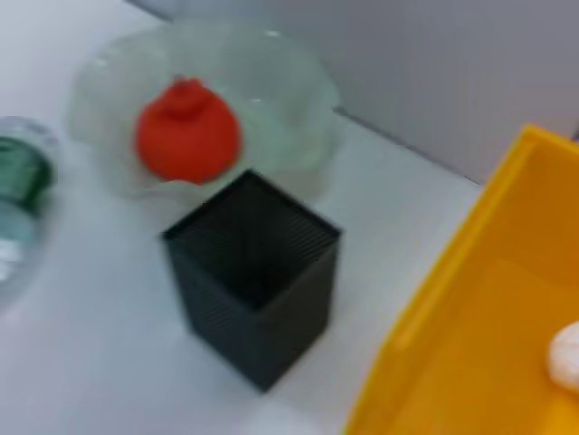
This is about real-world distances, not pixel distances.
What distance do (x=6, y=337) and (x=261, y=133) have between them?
0.26 m

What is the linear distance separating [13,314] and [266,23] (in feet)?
1.06

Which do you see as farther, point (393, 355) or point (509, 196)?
point (509, 196)

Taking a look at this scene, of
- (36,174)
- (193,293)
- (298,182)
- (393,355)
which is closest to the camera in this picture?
(393,355)

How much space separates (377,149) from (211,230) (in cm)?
22.1

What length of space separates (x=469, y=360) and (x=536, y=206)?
11.2cm

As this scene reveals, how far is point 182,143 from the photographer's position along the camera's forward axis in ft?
1.40

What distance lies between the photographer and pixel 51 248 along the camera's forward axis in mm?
416

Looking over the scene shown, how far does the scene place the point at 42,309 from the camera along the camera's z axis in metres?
0.39

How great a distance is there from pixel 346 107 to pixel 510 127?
15.2 cm

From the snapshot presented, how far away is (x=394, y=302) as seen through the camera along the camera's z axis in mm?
399

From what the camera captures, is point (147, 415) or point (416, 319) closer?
point (416, 319)

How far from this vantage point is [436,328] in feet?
1.09

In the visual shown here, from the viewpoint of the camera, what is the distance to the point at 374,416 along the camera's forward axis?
0.945 ft

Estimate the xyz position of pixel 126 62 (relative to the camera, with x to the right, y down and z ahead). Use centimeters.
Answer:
(-14.9, -13.7, 48.7)

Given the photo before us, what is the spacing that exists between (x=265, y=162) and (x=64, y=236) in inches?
6.71

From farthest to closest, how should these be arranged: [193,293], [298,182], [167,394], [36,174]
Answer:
1. [298,182]
2. [36,174]
3. [167,394]
4. [193,293]

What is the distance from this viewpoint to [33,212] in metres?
0.39

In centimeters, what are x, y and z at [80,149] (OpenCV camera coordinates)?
(-18.6, -5.9, 47.8)

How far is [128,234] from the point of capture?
42.7 centimetres

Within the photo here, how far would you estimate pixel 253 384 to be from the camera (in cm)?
35.2

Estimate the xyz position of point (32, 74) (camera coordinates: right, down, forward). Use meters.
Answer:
(-0.255, -0.139, 0.536)

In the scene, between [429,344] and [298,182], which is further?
[298,182]
